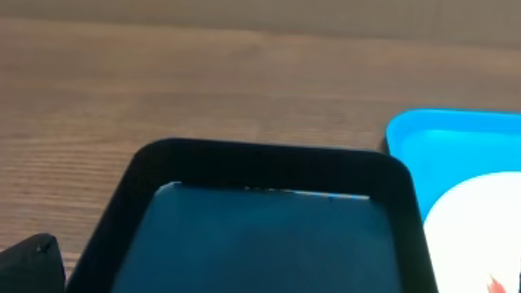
(1) Compute the distance along the gripper's forward axis from the finger tips to the tray at (457,144).
A. 11 inches
B. 5 inches
C. 54 inches
D. 24 inches
Solution: A
(2) Do we move right or left to line up with the plate at (512,208)?
A. right
B. left
Solution: A
(3) How deep is the plate at (512,208) relative to the fingertips, in the gripper's pointing direction?
A. 7 inches
B. 13 inches
Solution: A
(4) Do we move right or left to line up with the tray at (457,144)?
A. right
B. left
Solution: A
